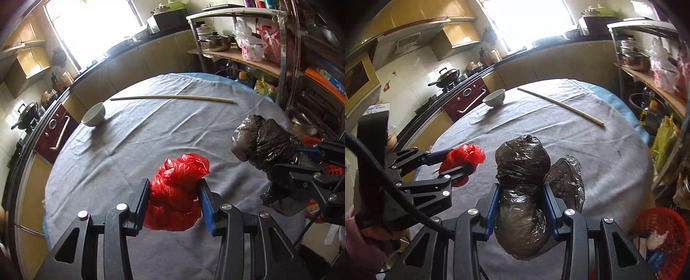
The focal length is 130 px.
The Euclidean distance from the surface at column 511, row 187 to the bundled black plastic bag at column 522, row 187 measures 0.010 metres.
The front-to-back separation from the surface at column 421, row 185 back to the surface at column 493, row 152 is 0.244 metres.
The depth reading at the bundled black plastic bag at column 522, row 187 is 0.106 metres.
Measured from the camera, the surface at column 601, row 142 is 0.230 metres away.
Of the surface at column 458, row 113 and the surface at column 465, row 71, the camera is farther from the surface at column 465, row 71.
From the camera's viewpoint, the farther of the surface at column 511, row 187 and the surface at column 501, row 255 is the surface at column 501, row 255.
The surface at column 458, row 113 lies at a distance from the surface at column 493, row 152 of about 0.746 metres.
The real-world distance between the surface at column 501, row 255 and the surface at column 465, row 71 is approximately 2.174 metres.
